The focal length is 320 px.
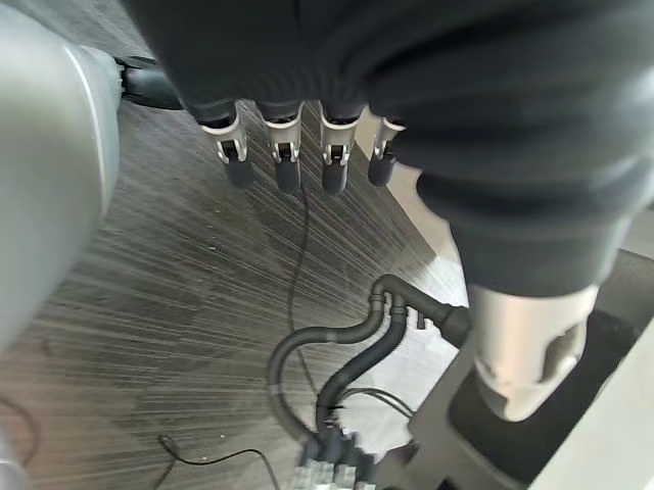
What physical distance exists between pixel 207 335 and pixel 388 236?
71.0 cm

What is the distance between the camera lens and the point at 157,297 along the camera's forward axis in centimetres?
74.3

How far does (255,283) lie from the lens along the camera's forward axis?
903mm

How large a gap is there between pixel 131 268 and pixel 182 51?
0.736 metres

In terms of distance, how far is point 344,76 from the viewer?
2.55 inches

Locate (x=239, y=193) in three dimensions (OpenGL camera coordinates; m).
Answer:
(-0.225, 0.164, -0.759)

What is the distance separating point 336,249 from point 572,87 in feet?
3.320

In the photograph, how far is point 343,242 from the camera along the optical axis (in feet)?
3.474

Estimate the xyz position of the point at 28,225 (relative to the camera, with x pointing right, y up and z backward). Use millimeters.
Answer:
(-141, 17, -145)

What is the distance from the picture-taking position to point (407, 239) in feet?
4.193

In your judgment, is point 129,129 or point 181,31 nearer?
point 181,31

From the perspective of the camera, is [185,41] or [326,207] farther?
[326,207]

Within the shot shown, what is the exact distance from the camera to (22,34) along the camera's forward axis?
0.162 m

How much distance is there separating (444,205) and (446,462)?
1.387ft

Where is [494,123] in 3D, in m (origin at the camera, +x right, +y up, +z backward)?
(0.024, 0.021, -0.048)

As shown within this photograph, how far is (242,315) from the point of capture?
36.47 inches

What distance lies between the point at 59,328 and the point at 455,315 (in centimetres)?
79.4

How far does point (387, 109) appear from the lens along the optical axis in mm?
63

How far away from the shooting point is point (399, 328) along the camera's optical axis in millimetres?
667

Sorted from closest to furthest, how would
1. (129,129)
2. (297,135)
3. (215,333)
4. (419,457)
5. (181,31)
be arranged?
(181,31), (297,135), (419,457), (129,129), (215,333)

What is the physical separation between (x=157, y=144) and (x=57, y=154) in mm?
524

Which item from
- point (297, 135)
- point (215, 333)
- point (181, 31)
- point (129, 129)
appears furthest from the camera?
point (215, 333)
